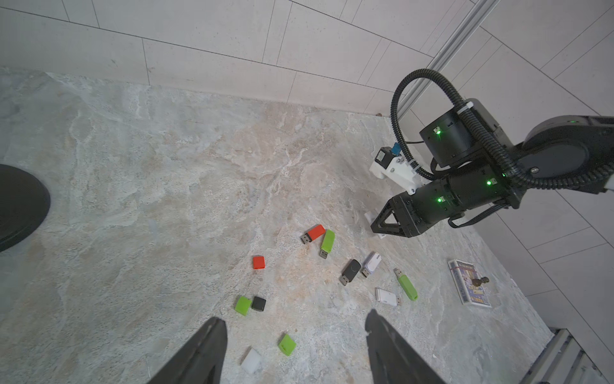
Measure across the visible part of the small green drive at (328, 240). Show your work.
Physical size ≈ 5.0 cm
Opposite edges: (323, 258), (331, 230)
Size in the image = √((331 − 323)² + (258 − 230)²) = 29 px
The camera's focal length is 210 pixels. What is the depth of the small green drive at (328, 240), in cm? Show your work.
Depth = focal length × physical size ÷ size in the image = 210 × 5.0 ÷ 29 = 36.2 cm
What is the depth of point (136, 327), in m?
0.23
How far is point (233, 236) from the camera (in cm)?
32.7
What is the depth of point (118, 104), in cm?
36.6
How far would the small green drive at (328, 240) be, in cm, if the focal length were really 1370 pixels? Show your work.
Depth = focal length × physical size ÷ size in the image = 1370 × 5.0 ÷ 29 = 236.2 cm
